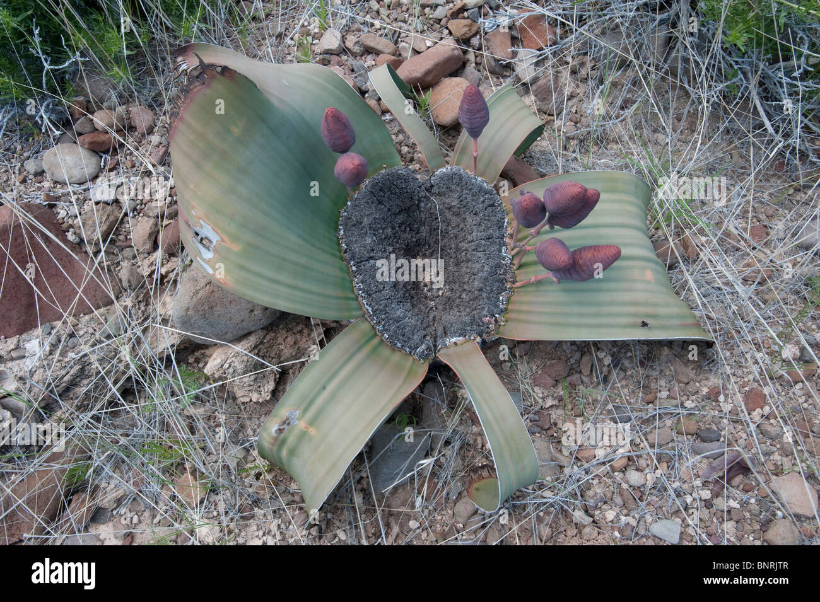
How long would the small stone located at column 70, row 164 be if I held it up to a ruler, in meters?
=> 0.067
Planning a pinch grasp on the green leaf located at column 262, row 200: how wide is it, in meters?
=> 0.238
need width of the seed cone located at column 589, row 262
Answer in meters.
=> 0.027
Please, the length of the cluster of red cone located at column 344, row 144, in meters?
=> 0.075
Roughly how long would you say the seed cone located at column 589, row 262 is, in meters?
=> 0.060
